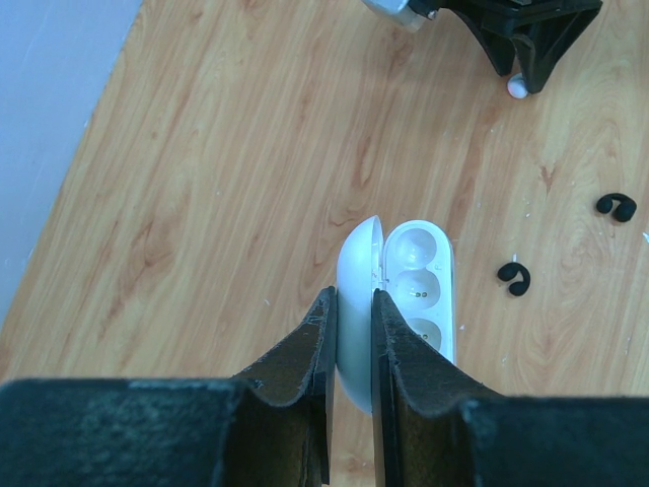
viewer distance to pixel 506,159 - 36.6 cm
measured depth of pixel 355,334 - 13.3 cm
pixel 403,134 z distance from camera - 40.2 cm
